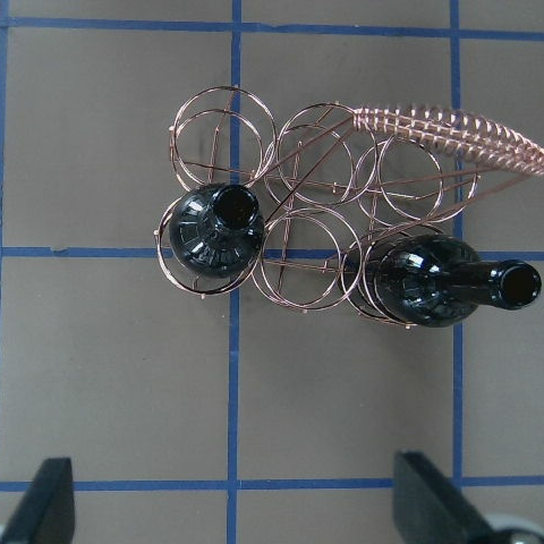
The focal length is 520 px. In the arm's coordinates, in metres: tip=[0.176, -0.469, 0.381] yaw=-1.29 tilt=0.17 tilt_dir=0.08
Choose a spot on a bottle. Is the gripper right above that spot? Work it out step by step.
Bottle: at (217, 221)
Where the gripper would land: (191, 355)
Offset right in the image ~ 0.008 m
Offset up in the image ~ 0.096 m
Image right, in the arm's axes = (cos(yaw), sin(yaw)) = (cos(-1.29), sin(-1.29)) = (0.277, -0.961)
Image up, in the arm's axes = (-sin(yaw), cos(yaw)) = (0.961, 0.277)
Move = offset right * image right + offset up * image up = 0.008 * (0.277, -0.961) + 0.096 * (0.961, 0.277) = (0.094, 0.019) m
Goal = tip + move = (0.176, -0.469) + (0.094, 0.019) = (0.270, -0.450) m
Length of the move = sqrt(0.094**2 + 0.019**2) = 0.096 m
Lined up (within 0.02 m)? 0.096 >= 0.02, so no
